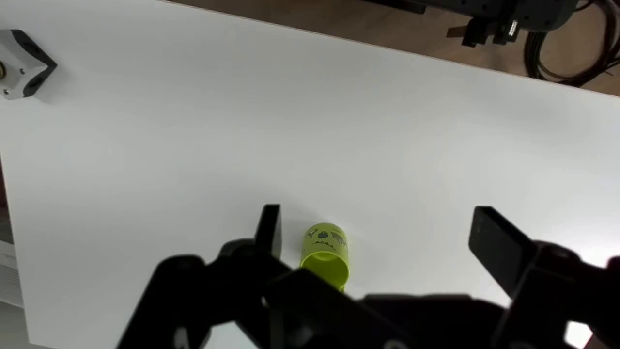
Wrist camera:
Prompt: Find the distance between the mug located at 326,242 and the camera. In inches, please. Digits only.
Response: 24

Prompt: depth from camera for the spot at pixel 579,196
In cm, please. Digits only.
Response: 62

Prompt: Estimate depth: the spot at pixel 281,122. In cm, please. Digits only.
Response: 60

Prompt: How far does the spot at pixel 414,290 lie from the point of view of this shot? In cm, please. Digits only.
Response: 72

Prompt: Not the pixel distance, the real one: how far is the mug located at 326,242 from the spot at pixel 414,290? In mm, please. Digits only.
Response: 244

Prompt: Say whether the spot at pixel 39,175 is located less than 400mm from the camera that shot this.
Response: No

